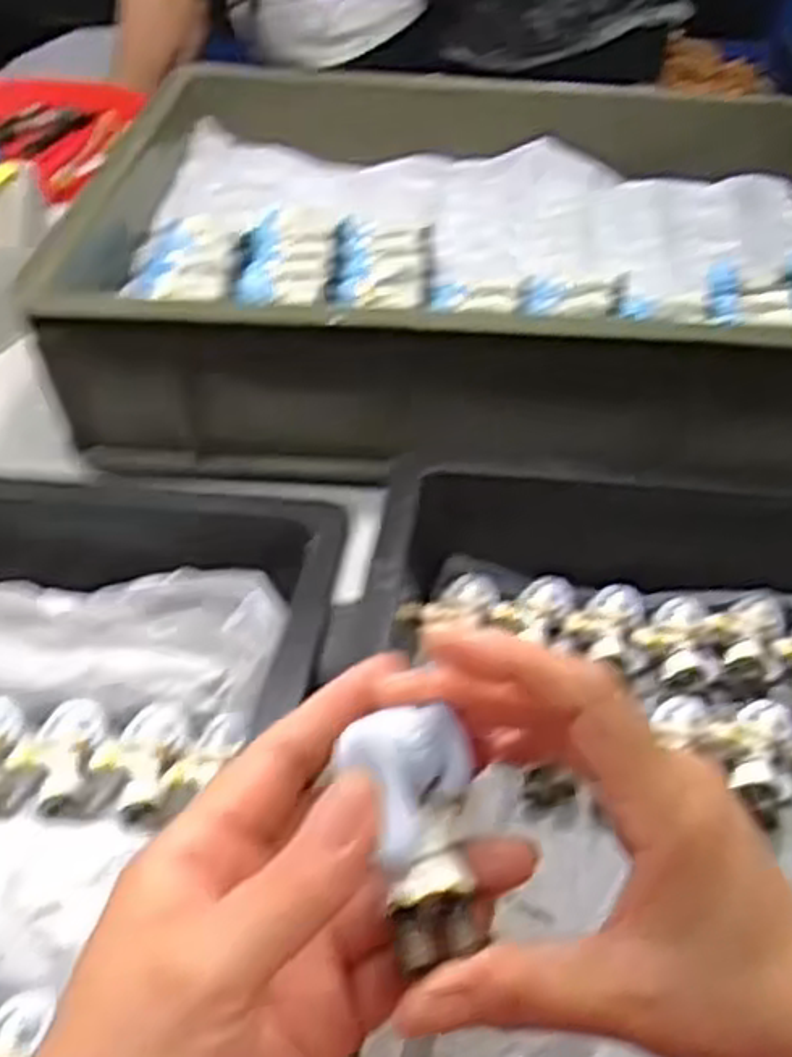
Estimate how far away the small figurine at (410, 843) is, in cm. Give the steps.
Opposite edges: (385, 709), (469, 955)
True span ~ 6.4 cm
Span in the image = sqrt((469 - 385)**2 + (955 - 709)**2) = 260 px
Focal length ~ 1070 px
Distance from the camera = focal length * true span / span in the image = 1070 * 6.4 / 260 = 26.3 cm
